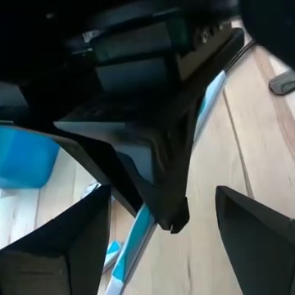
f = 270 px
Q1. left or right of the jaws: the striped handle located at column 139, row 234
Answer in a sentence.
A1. Relative to the end effector, the striped handle located at column 139, row 234 falls on the left.

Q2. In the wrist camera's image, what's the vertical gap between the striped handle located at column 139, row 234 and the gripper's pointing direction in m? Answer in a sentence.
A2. To bring the jaws onto the striped handle located at column 139, row 234 vertically in the wrist view, the gripper should travel 0.014 meters down.

